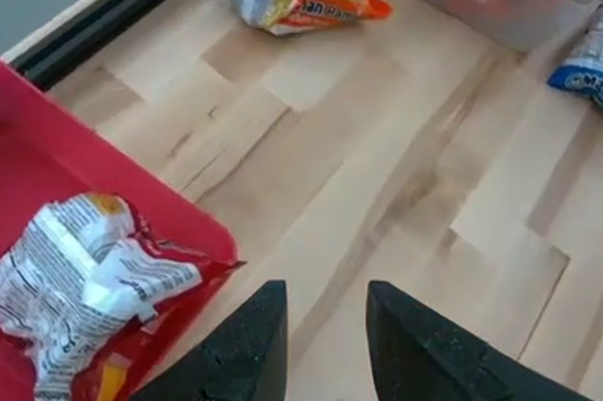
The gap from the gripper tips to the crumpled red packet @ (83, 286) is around 15 centimeters.
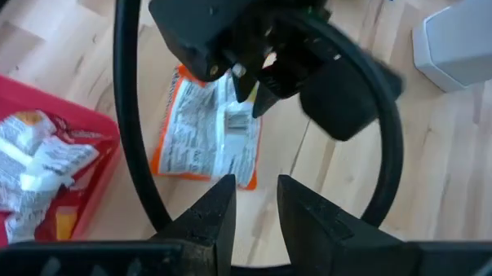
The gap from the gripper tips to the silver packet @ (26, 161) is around 20 centimeters.
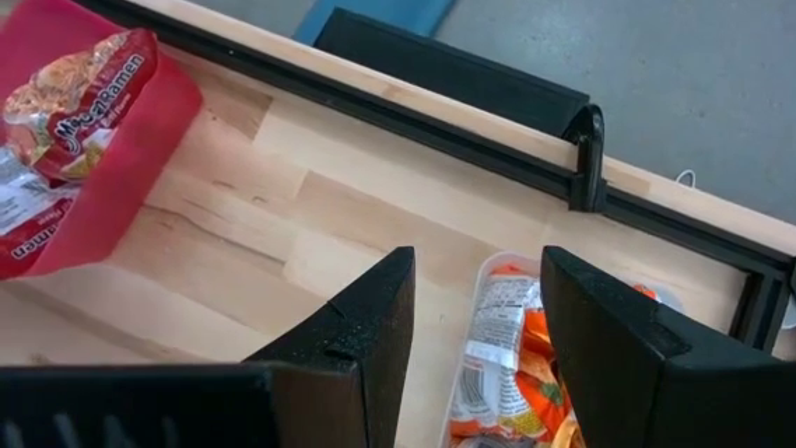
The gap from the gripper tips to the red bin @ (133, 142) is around 34 centimeters.
